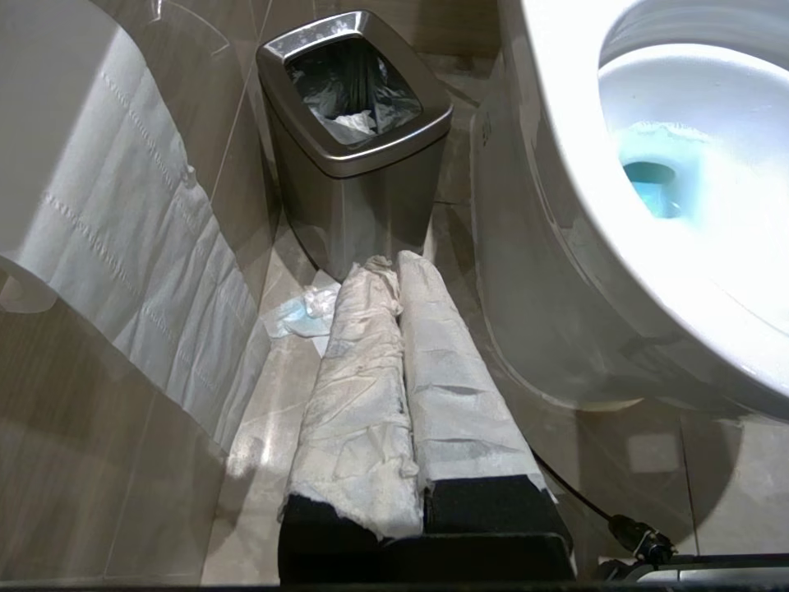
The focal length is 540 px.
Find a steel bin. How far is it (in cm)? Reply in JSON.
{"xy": [352, 149], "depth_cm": 59.7}
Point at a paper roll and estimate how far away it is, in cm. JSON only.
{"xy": [3, 164], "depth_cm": 17.0}
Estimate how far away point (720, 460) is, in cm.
69.5
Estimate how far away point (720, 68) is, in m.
0.553
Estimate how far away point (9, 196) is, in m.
0.168
